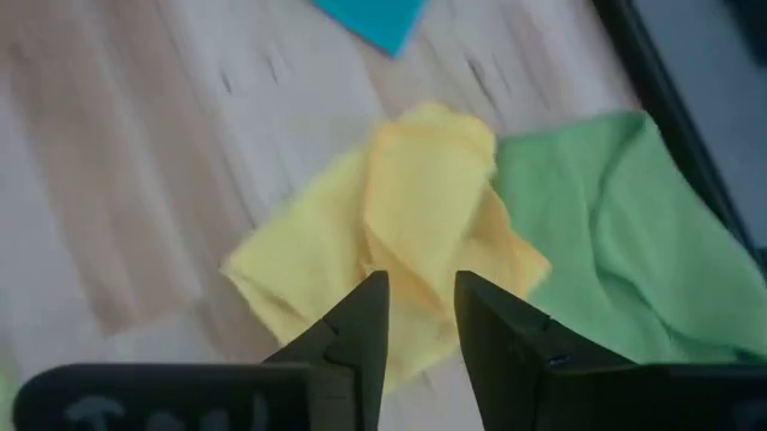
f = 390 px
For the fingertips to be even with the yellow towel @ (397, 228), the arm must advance 83 mm.
